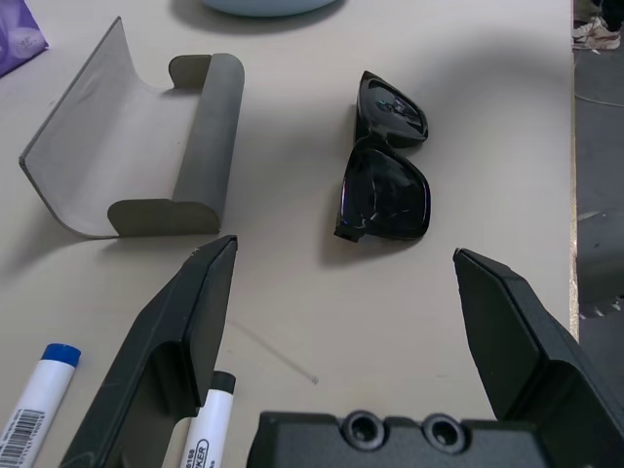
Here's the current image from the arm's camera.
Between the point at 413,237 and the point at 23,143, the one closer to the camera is the point at 413,237.
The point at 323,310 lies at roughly 0.193 m from the camera.
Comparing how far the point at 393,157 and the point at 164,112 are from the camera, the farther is the point at 164,112.
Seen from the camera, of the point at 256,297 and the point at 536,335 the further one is the point at 256,297.
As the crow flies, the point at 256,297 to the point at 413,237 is 0.092 m.
